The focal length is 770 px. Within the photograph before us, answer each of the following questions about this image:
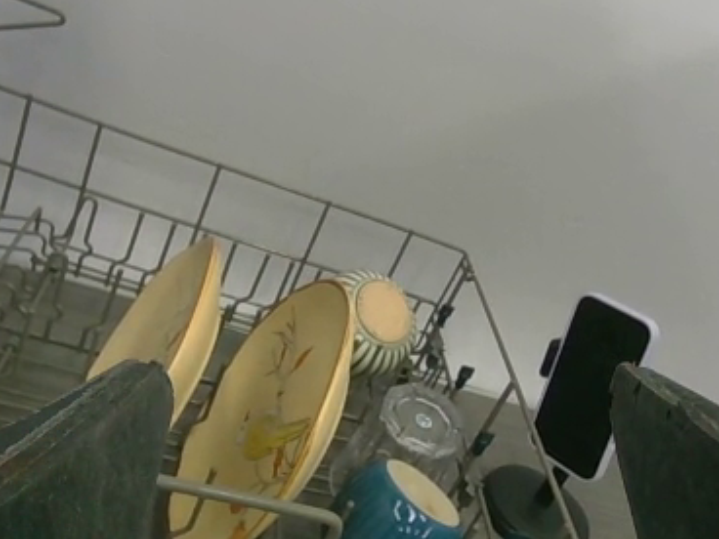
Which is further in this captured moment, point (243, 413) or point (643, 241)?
point (643, 241)

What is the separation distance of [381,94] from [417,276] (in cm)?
20.4

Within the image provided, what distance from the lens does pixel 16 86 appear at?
70.9cm

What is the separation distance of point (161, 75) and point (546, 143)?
14.88 inches

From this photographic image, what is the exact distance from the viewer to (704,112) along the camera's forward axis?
770 millimetres

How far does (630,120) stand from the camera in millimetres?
767

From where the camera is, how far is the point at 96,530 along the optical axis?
11.5 cm

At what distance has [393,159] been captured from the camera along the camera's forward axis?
0.769 metres

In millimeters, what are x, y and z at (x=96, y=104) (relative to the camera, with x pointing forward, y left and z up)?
(721, 240, 151)

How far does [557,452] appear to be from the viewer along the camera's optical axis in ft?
2.091

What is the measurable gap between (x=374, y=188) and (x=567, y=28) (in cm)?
24.2

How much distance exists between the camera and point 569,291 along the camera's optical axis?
0.865 m

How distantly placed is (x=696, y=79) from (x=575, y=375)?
1.138ft

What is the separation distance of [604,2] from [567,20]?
0.038 meters

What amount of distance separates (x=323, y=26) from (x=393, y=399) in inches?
13.79

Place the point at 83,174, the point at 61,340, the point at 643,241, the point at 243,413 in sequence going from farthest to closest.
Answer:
the point at 643,241 > the point at 83,174 > the point at 61,340 > the point at 243,413

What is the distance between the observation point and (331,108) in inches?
29.06

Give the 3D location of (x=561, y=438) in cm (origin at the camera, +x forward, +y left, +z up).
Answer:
(63.5, -17.1, -14.3)

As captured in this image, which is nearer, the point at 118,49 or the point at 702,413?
the point at 702,413

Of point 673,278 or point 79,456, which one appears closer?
point 79,456

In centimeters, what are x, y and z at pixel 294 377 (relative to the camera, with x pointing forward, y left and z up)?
(50.5, 4.2, -7.1)

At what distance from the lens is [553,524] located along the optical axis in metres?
0.687

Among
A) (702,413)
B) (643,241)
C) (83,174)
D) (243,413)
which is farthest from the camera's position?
(643,241)
